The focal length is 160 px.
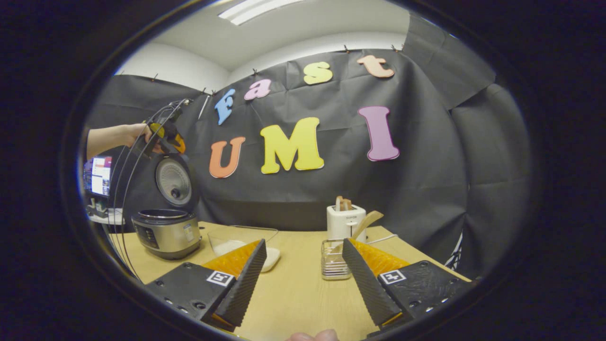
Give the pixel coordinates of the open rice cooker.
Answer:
(163, 232)

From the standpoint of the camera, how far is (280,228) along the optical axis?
32.48 inches

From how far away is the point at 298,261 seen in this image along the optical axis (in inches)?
16.69

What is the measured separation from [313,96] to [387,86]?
461mm

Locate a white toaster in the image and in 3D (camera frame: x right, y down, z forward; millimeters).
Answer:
[345,219], at (146, 127, 476)

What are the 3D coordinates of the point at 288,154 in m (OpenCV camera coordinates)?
(-0.061, -0.181, 0.802)

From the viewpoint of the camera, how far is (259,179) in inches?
33.67

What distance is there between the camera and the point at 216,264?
87 millimetres

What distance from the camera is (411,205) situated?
23.53 inches

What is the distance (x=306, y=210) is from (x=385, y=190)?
0.40m

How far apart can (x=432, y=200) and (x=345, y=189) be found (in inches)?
17.65

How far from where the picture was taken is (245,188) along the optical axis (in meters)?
0.88

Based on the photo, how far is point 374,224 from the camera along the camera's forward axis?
71.3cm

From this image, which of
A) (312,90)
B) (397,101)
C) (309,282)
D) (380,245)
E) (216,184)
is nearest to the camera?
(309,282)

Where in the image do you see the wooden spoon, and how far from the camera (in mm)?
(367, 222), 324 mm

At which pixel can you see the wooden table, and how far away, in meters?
(298, 293), 0.256 meters

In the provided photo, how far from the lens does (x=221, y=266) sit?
85 millimetres

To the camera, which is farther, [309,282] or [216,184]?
[216,184]

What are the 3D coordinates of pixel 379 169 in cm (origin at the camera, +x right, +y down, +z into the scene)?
(36.5, -8.2, 64.8)

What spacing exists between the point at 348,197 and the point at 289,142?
0.44m

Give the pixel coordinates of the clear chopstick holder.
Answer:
(334, 259)

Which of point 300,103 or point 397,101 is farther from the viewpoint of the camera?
point 300,103
